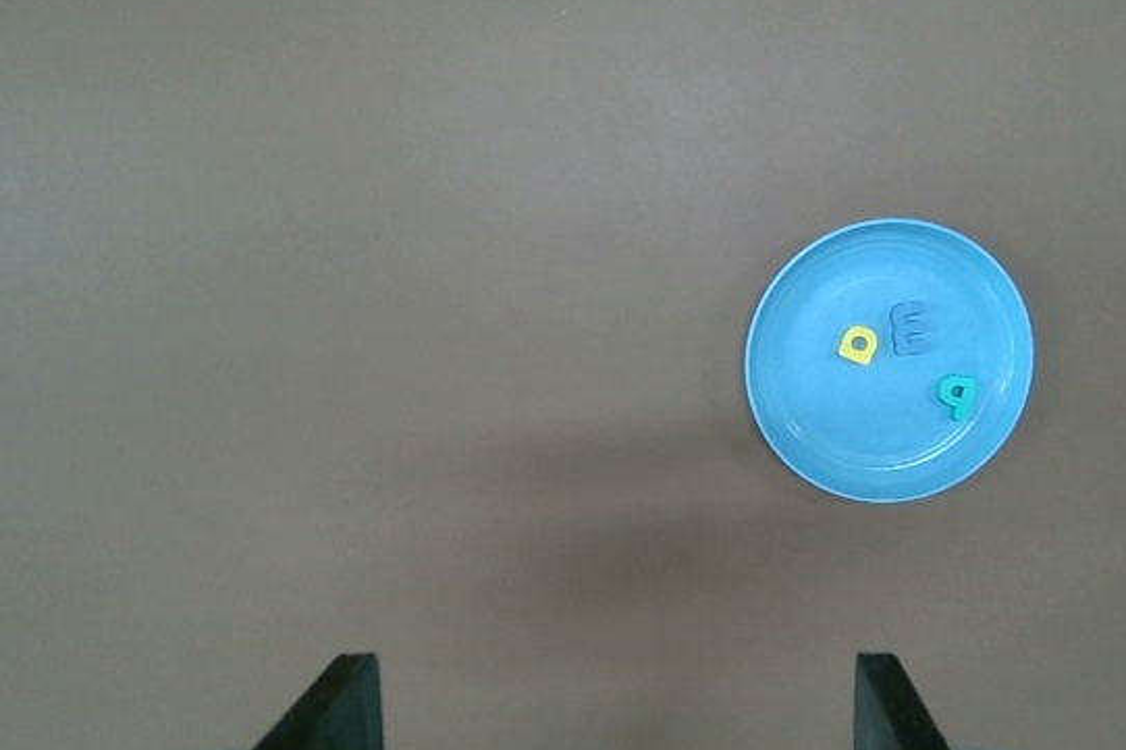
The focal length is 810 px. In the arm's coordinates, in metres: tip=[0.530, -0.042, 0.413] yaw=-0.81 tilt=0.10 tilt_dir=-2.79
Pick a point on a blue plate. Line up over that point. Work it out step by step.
Blue plate: pixel (888, 362)
Spot straight below the gripper: (679, 349)
Error right in the image ~ 0.147 m
Error up in the image ~ -0.011 m
Image right, in the arm's axes = (cos(yaw), sin(yaw)) = (cos(-0.81), sin(-0.81)) = (0.689, -0.724)
Image up, in the arm's axes = (-sin(yaw), cos(yaw)) = (0.724, 0.689)
Move = error right * image right + error up * image up = 0.147 * (0.689, -0.724) + (-0.011) * (0.724, 0.689) = (0.093, -0.114) m
Target = tip + move = (0.530, -0.042) + (0.093, -0.114) = (0.623, -0.156) m
Distance to move = sqrt(0.093**2 + (-0.114)**2) = 0.147 m
Lined up before moving (within 0.02 m)? 0.147 >= 0.02, so no
